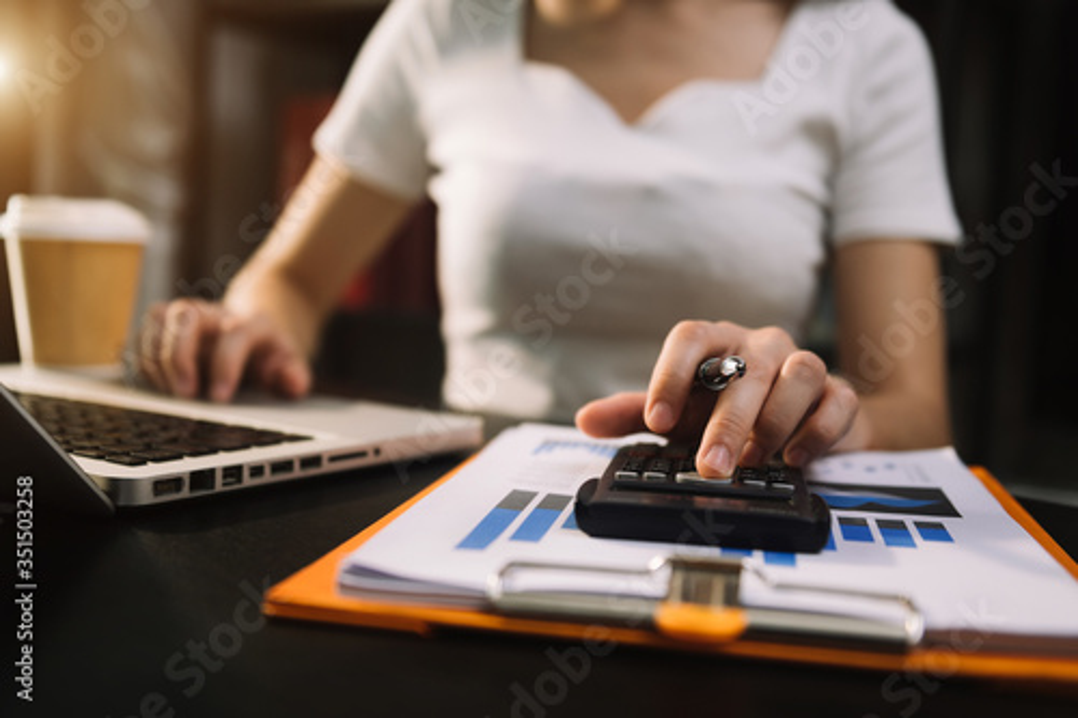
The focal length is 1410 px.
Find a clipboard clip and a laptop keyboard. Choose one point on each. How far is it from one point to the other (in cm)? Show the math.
Clipboard clip: pixel (708, 604), depth: about 49.3 cm
Laptop keyboard: pixel (139, 432), depth: about 69.8 cm
Difference in the image plane: about 26.1 cm
Depth difference = 69.8 - 49.3 = 20.5 cm
Distance = sqrt(difference in the image plane^2 + depth difference^2) = sqrt(26.1^2 + 20.5^2) = 33.2 cm
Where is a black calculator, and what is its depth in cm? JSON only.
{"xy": [701, 503], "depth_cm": 56.1}
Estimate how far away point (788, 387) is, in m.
0.672
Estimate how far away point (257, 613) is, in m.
0.514
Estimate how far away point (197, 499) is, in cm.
64.2
